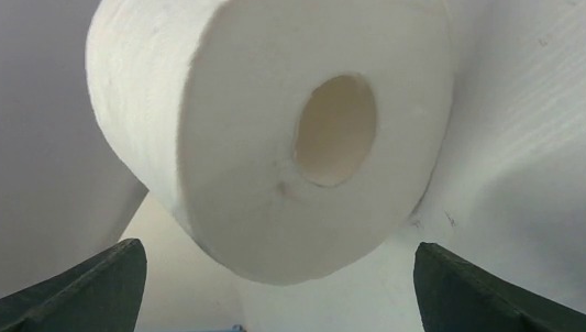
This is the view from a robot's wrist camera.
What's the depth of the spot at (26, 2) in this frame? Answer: Looks like 0.24 m.
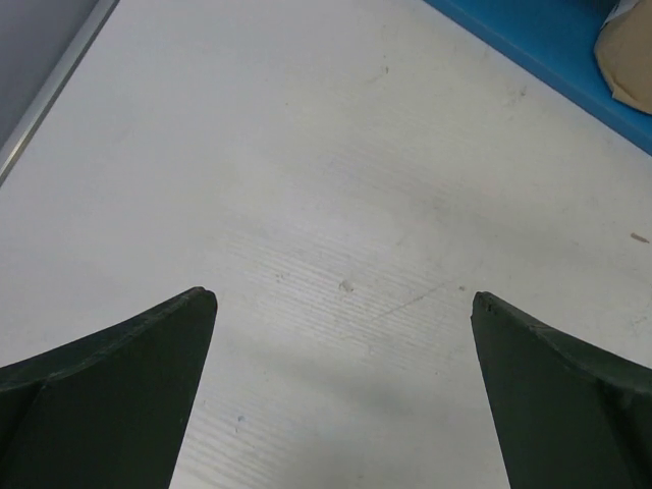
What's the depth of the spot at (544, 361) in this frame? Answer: Looks like 0.09 m.
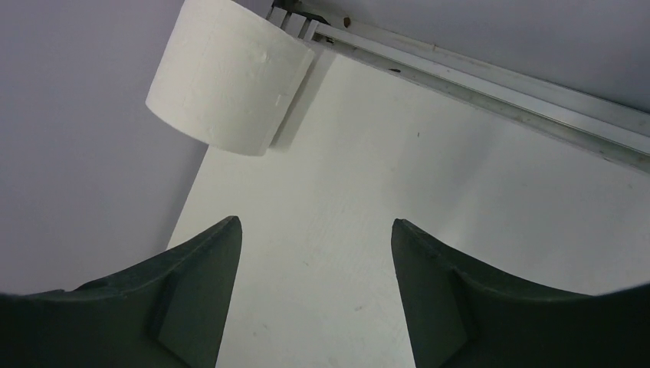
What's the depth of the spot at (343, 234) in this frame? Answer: Looks like 0.28 m.
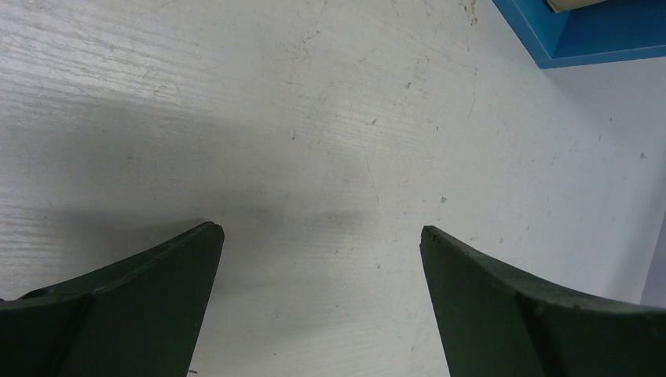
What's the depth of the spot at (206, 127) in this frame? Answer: Looks like 0.15 m.
